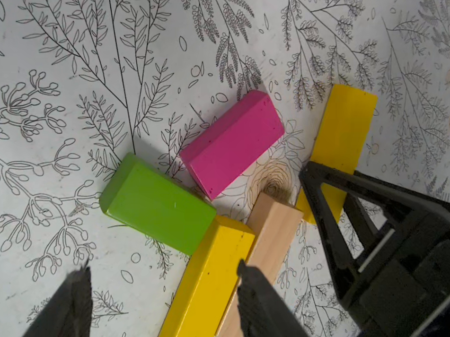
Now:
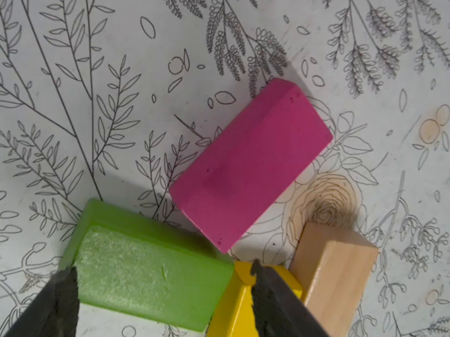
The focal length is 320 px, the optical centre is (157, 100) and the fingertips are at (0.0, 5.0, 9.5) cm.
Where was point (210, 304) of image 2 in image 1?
[196, 238]
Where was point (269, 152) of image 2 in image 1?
[246, 136]
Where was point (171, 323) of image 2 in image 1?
[171, 246]
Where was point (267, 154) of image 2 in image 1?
[245, 137]
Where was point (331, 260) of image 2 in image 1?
[273, 218]
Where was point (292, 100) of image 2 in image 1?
[264, 104]
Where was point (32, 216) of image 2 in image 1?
[88, 159]
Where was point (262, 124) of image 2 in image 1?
[243, 118]
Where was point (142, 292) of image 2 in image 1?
[153, 224]
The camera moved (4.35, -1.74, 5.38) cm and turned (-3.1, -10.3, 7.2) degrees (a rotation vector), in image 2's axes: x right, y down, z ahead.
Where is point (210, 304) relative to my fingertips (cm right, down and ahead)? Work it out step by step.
In image 1: (196, 238)
Lens distortion: small
With the camera's turn undone = (196, 238) rotated by (3.1, 10.3, -7.2) degrees = (271, 214)
Parallax in y = 214 - 304 = -90 px
Pixels from centre = 214 - 100 = 114 px
Depth = (focal length * move down - pixels from centre * move ahead) / parallax = (320 * (-1.74) - 114 * 5.38) / (-90) = (-556.8 - 613.32) / (-90) = -1170.12 / (-90) = 13.0 cm
Right of the camera: about 2.1 cm
Down from the camera: about 7.8 cm
Offset = (right, down, depth) - fingertips = (2.1, 7.8, 13.0) - (0.0, 5.0, 9.5) = (2.1, 2.8, 3.5) cm
Between the fingers? no
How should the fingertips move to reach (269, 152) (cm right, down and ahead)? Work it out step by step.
In image 1: (246, 136)
Lens distortion: small
With the camera's turn undone = (246, 136) rotated by (3.1, 10.3, -7.2) degrees = (314, 105)
Parallax in y = 105 - 152 = -47 px
Pixels from centre = 105 - 100 = 5 px
Depth = (focal length * move down - pixels from centre * move ahead) / parallax = (320 * (-1.74) - 5 * 5.38) / (-47) = (-556.8 - 26.9) / (-47) = -583.7 / (-47) = 12.4 cm
Right of the camera = (x - centre x) * depth / focal length = (269 - 157) * 12.4 / 320 = 4.3 cm
Down from the camera = (y - centre y) * depth / focal length = (152 - 100) * 12.4 / 320 = 2.0 cm
Offset = (right, down, depth) - fingertips = (4.3, 2.0, 12.4) - (0.0, 5.0, 9.5) = (4.3, -3.0, 2.9) cm
Between the fingers? no
